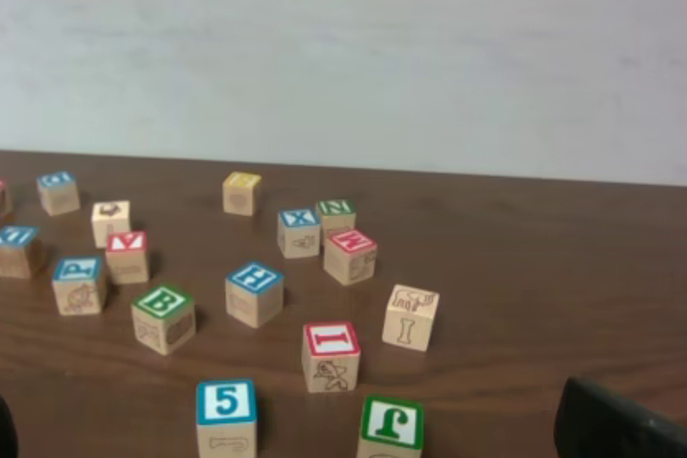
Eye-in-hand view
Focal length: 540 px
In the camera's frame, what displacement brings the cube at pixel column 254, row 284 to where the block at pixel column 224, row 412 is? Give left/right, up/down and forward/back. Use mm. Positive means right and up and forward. -12, -57, -96
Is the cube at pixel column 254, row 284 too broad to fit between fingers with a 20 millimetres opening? Yes
